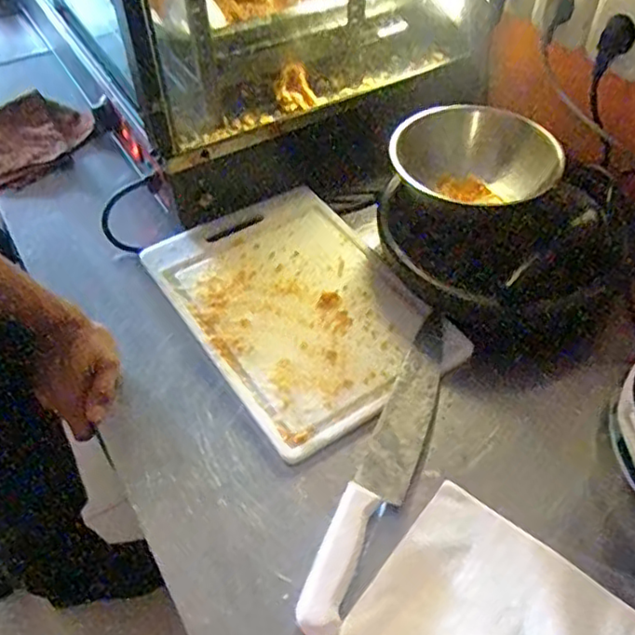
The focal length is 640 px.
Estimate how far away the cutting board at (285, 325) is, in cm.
73.9
